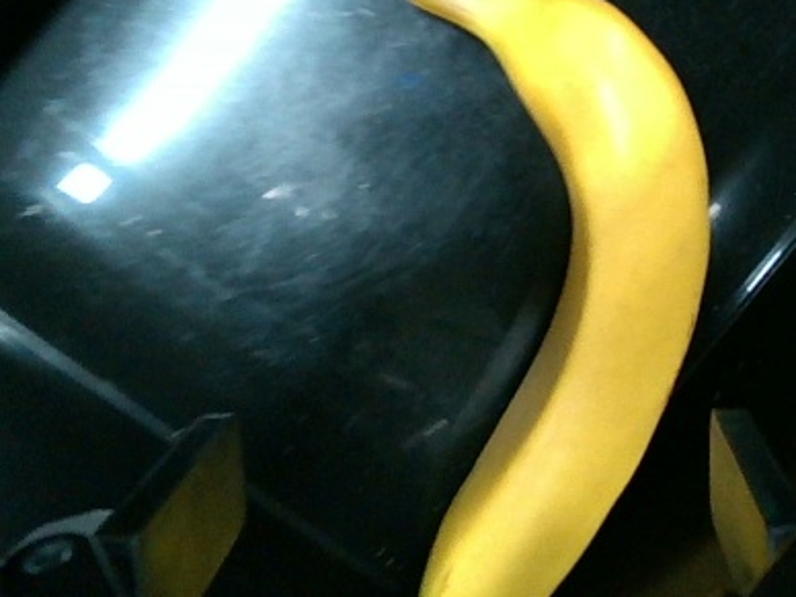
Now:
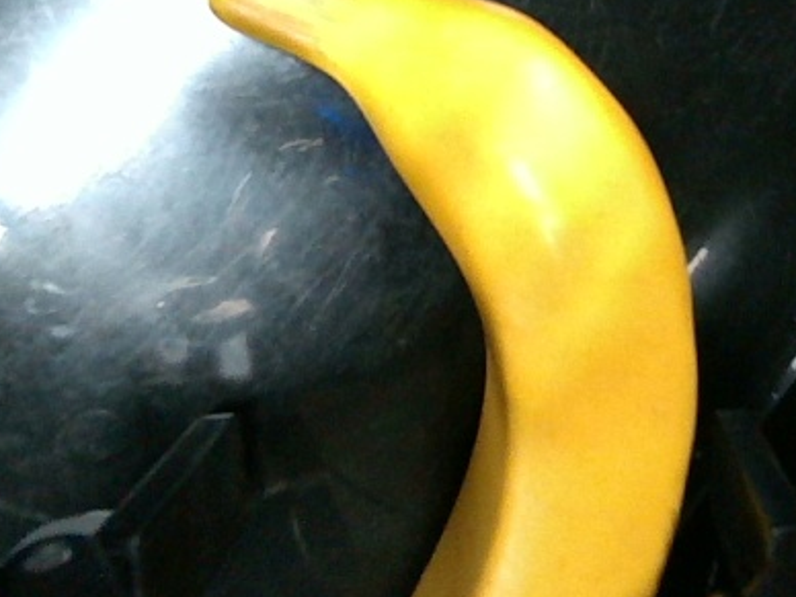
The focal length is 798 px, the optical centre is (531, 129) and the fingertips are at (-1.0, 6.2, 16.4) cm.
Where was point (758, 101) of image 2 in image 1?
[761, 61]
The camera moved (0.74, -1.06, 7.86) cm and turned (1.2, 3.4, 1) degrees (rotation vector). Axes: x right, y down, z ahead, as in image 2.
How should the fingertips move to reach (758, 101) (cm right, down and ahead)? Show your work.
Match in image 1: (761, 61)
Lens distortion: small
With the camera's turn undone = (761, 61) rotated by (-1.2, -3.4, -1) degrees = (709, 75)
Shift in x = 709 - 758 = -49 px
Pixels from centre = 709 - 531 = 178 px
Depth = (focal length * move right - pixels from centre * move ahead) / shift = (798 * 0.74 - 178 * 7.86) / (-49) = (590.52 - 1399.08) / (-49) = -808.56 / (-49) = 16.5 cm
Right of the camera = (x - centre x) * depth / focal length = (758 - 531) * 16.5 / 798 = 4.7 cm
Down from the camera = (y - centre y) * depth / focal length = (101 - 129) * 16.5 / 798 = -0.6 cm
From the fingertips = (right, down, depth) - fingertips = (4.7, -0.6, 16.5) - (-1.0, 6.2, 16.4) = (5.7, -6.8, 0.1) cm
Is that point where the fingertips would close? no
